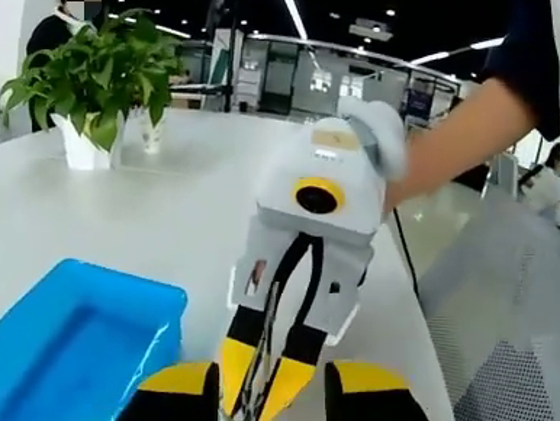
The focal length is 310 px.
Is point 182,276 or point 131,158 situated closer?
point 182,276

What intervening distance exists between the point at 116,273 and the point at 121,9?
5701mm

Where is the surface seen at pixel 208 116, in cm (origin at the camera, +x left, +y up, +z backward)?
(36.5, 48.3, -149.5)

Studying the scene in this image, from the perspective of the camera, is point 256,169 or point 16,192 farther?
point 256,169

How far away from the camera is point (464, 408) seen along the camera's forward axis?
0.20m

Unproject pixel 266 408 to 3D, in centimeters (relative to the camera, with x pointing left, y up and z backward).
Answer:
(0.7, -10.9, -14.4)

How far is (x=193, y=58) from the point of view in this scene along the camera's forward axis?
519.8 cm

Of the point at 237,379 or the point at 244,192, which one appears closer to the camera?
the point at 237,379

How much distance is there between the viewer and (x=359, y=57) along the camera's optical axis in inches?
200.88

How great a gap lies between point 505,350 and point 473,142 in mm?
197

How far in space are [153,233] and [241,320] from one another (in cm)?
25.3

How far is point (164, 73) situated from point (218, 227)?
0.32 metres

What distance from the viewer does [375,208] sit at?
0.548 ft

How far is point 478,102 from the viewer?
0.797ft

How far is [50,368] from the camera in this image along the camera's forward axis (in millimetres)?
161

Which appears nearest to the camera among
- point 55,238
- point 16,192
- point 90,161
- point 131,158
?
point 55,238

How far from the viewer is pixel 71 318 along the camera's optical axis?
209 mm

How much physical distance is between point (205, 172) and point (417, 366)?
54.5cm

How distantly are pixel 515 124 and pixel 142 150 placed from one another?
2.593 feet

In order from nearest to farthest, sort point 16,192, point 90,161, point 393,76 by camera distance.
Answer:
point 16,192 → point 90,161 → point 393,76

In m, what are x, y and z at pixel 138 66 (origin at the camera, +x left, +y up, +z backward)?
(0.258, 0.271, -0.479)

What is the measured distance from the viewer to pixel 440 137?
0.821 feet

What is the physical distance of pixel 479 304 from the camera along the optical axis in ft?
0.86
